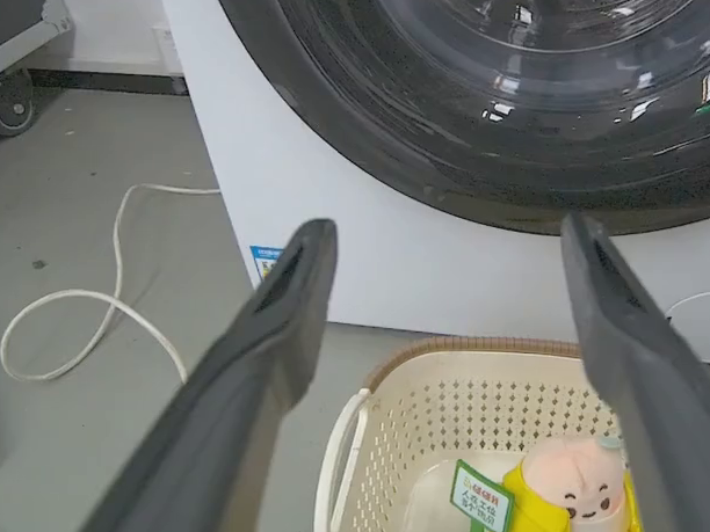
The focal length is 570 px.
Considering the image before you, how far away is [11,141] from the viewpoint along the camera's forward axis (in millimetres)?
1151

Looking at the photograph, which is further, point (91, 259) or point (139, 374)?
point (91, 259)

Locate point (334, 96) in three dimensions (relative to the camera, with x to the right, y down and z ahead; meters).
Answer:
(-0.016, -0.125, 0.417)

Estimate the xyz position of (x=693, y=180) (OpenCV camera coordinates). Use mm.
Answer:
(236, -58, 360)

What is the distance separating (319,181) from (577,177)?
23.6 cm

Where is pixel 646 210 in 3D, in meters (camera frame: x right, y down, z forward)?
(0.215, -0.039, 0.389)

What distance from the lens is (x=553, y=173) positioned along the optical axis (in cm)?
39.6

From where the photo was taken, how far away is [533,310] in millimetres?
566

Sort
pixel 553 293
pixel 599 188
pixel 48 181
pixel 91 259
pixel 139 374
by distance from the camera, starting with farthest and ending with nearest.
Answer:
pixel 48 181 → pixel 91 259 → pixel 139 374 → pixel 553 293 → pixel 599 188

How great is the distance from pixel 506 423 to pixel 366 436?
143mm

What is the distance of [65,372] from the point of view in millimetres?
726

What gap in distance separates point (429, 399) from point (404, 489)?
8.7cm

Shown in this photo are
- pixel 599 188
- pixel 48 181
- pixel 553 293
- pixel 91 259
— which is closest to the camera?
pixel 599 188

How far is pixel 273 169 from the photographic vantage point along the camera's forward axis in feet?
1.743

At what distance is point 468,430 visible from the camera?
531mm

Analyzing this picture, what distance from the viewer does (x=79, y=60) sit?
4.015 ft

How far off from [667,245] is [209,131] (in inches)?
16.45

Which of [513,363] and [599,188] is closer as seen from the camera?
[599,188]

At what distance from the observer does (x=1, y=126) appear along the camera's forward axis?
3.746ft

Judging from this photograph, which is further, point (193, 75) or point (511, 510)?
point (193, 75)

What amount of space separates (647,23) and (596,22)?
3.8cm

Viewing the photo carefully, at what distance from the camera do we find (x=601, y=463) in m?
0.385

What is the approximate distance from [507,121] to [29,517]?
1.867ft
